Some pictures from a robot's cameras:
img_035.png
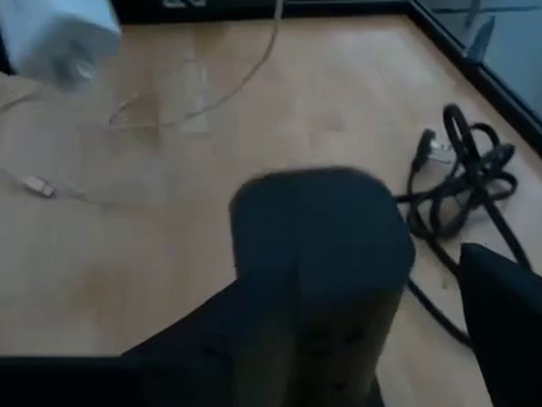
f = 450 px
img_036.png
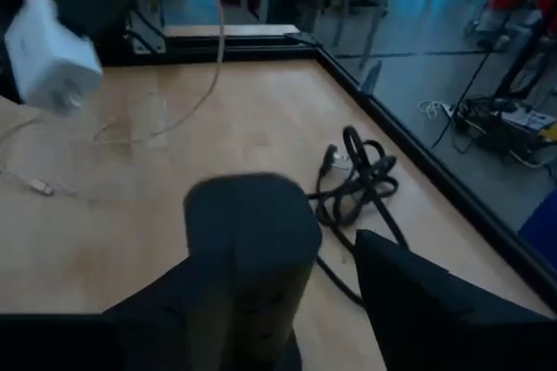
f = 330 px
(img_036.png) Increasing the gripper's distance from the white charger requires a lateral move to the right.
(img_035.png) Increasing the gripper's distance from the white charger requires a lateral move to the right.
